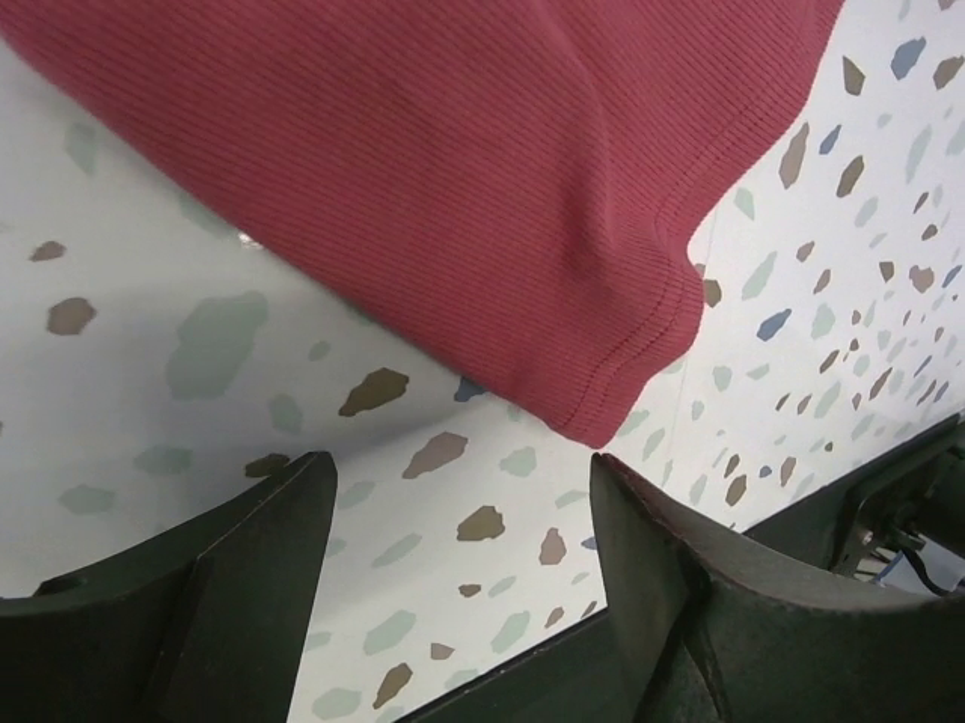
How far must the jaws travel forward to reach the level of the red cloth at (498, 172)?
4.6 cm.

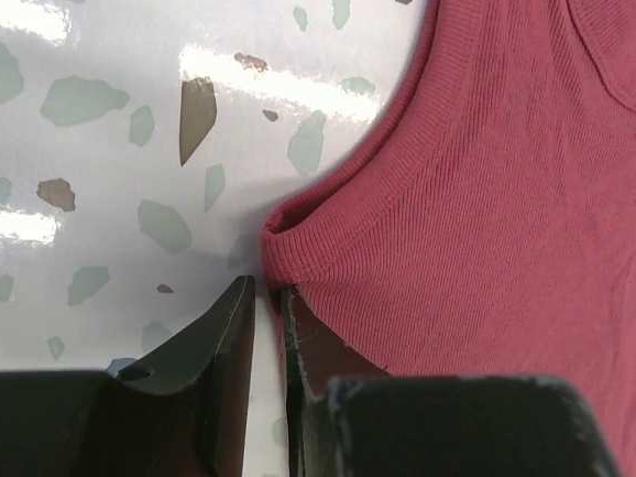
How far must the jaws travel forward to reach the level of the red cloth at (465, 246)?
2.9 cm.

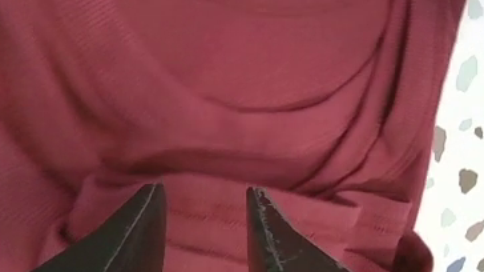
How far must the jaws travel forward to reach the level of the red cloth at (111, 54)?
5.0 cm.

